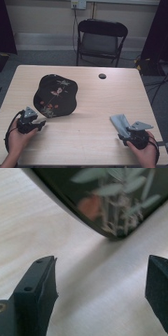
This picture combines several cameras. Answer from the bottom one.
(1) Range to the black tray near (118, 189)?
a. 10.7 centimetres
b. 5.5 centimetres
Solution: a. 10.7 centimetres
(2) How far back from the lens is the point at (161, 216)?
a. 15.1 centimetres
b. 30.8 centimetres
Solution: a. 15.1 centimetres
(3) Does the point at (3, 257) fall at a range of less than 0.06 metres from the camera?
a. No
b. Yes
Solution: a. No
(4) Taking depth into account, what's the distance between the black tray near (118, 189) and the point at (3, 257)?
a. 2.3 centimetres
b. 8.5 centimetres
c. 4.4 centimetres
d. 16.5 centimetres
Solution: b. 8.5 centimetres
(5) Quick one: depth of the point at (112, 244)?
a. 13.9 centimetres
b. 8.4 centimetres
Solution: a. 13.9 centimetres
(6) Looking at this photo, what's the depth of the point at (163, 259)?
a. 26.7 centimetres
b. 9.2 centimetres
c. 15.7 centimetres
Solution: b. 9.2 centimetres
